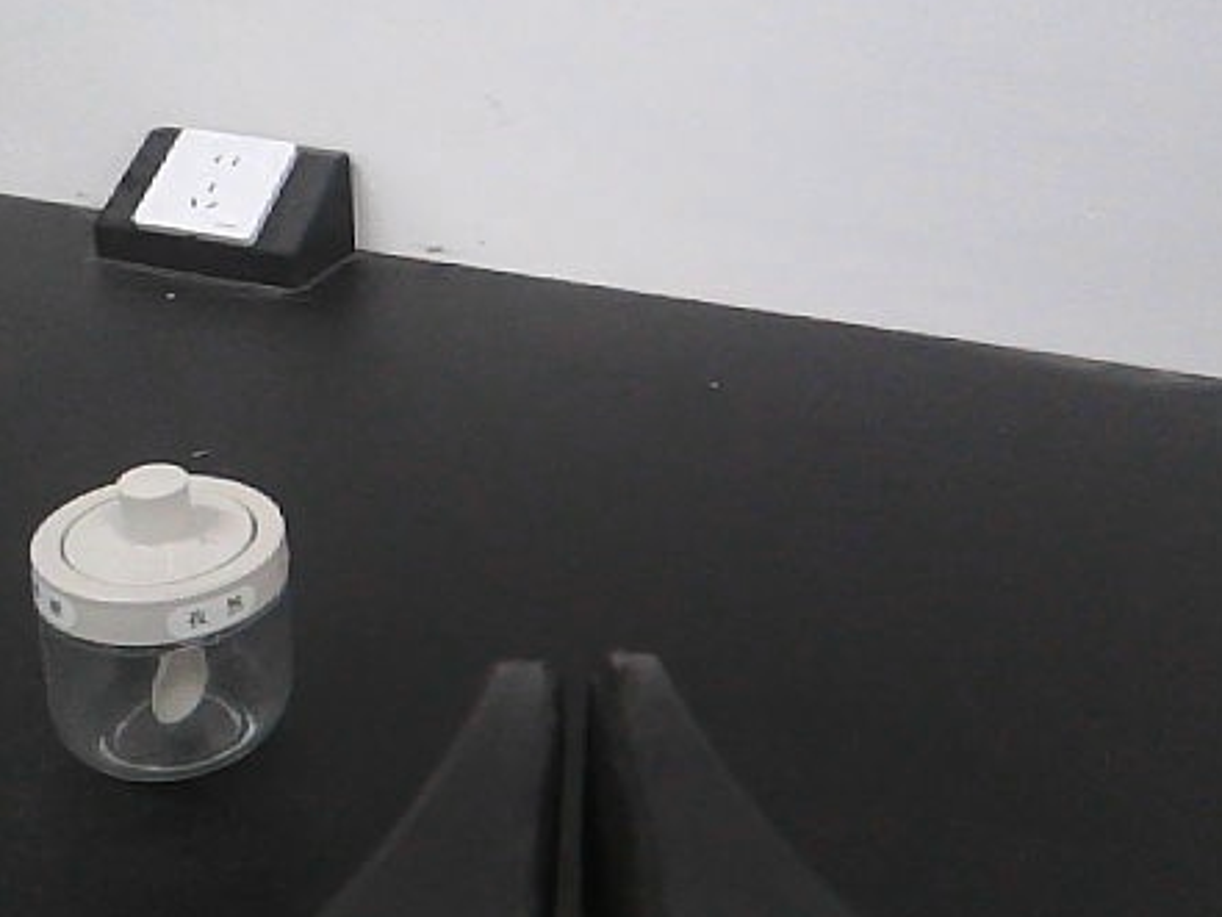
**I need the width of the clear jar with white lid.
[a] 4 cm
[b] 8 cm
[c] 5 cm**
b

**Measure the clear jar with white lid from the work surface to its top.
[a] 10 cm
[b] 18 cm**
a

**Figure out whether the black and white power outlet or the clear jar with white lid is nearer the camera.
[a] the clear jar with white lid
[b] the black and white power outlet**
a

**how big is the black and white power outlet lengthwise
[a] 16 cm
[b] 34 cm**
a

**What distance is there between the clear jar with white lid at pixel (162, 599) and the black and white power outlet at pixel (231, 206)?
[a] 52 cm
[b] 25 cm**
a

